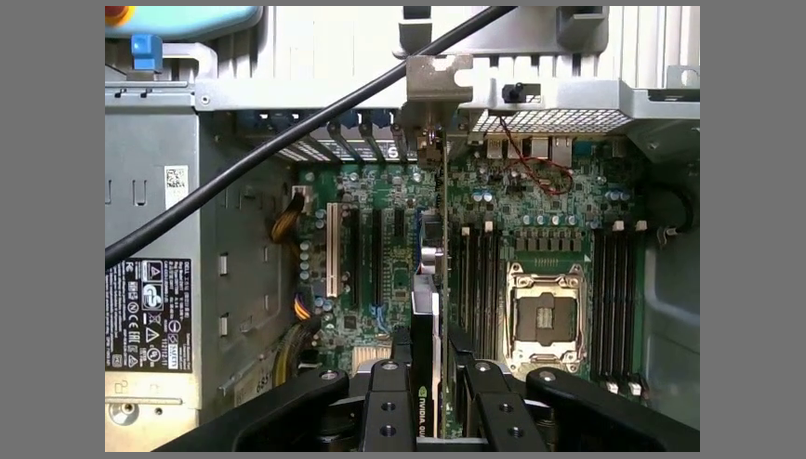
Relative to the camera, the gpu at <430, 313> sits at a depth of 13.0 cm.
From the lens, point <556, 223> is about 32.9 cm away.
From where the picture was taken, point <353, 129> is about 23.3 cm away.
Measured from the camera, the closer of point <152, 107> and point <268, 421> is point <268, 421>.
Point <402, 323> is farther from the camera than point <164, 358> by 14.1 cm.
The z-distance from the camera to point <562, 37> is 33.6 cm.
